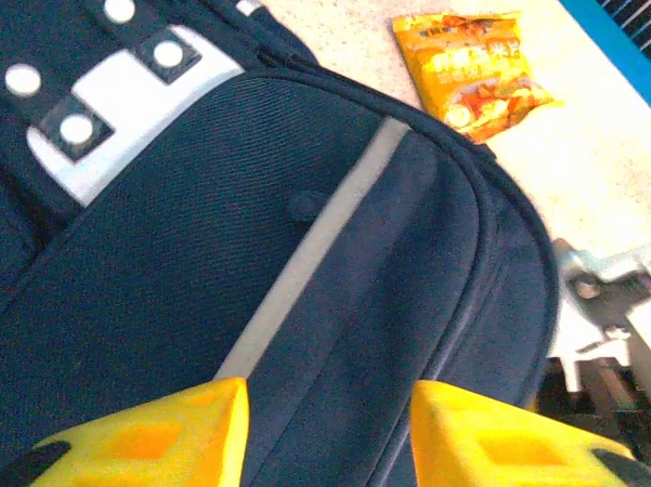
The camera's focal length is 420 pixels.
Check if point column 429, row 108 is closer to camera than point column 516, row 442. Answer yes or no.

no

